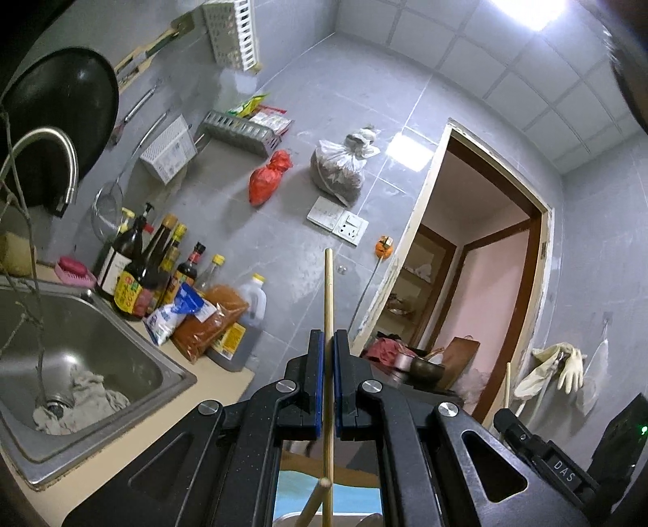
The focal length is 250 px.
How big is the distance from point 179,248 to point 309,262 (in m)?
0.410

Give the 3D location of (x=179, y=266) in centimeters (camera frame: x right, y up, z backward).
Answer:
(-40.5, 2.0, -60.6)

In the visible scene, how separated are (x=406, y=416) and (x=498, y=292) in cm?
167.7

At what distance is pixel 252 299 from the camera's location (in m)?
0.608

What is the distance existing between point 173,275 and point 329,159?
1.838ft

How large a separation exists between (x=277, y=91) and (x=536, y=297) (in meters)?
1.420

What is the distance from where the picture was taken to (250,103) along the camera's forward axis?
65.4 centimetres

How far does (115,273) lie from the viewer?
17.04 inches

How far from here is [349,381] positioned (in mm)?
83

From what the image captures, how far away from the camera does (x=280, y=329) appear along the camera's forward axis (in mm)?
679

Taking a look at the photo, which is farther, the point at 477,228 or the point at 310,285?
the point at 477,228

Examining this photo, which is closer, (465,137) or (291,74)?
(291,74)

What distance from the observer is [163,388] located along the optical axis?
314 mm

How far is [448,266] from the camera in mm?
2100

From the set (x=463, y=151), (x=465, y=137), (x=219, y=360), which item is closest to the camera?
(x=219, y=360)

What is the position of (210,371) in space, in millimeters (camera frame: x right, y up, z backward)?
(-264, -223, -495)

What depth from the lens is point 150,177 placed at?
1.788 feet
